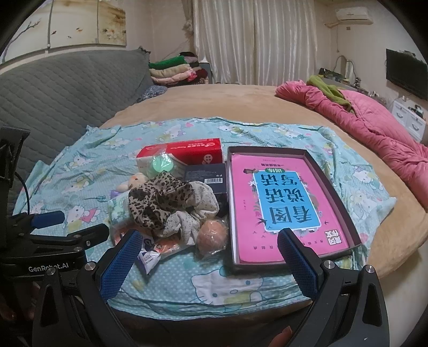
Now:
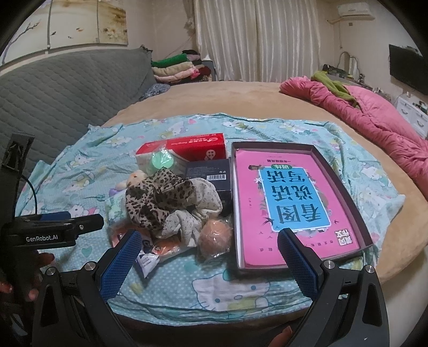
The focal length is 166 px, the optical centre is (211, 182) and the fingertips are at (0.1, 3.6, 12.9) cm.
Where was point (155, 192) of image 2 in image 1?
[158, 194]
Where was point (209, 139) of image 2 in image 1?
[207, 144]
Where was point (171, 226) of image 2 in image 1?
[172, 226]
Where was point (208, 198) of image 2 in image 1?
[206, 200]
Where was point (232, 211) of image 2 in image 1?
[228, 212]
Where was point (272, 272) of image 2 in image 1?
[265, 269]
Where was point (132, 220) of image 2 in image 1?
[135, 220]
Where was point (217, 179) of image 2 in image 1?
[214, 182]
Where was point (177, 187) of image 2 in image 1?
[178, 190]
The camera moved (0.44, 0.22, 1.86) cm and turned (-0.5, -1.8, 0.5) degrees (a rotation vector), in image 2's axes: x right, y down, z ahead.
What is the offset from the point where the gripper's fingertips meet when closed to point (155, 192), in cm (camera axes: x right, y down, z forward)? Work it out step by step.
In image 1: (158, 194)
Lens distortion: small
Without the rotation = (158, 194) rotated by (0.5, 1.8, -0.5) degrees = (164, 193)
Shift in x = 164 - 155 = 9 px, too small to triangulate
Depth ~ 19.6 cm
Right of the camera ~ -6.8 cm
Down from the camera ~ 1.2 cm
Offset = (right, down, depth) - fingertips = (-6.8, 1.2, 19.6) - (0.1, 3.6, 12.9) = (-6.9, -2.4, 6.7) cm
Between the fingers? no
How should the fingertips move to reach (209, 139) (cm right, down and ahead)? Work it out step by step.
In image 1: (207, 144)
Lens distortion: small
Without the rotation = (207, 144) rotated by (0.5, 1.8, -0.5) degrees = (212, 142)
Shift in x = 212 - 209 = 3 px, too small to triangulate
Depth ~ 30.4 cm
Right of the camera ~ -0.3 cm
Down from the camera ~ -8.2 cm
Offset = (right, down, depth) - fingertips = (-0.3, -8.2, 30.4) - (0.1, 3.6, 12.9) = (-0.4, -11.8, 17.5) cm
Between the fingers? no
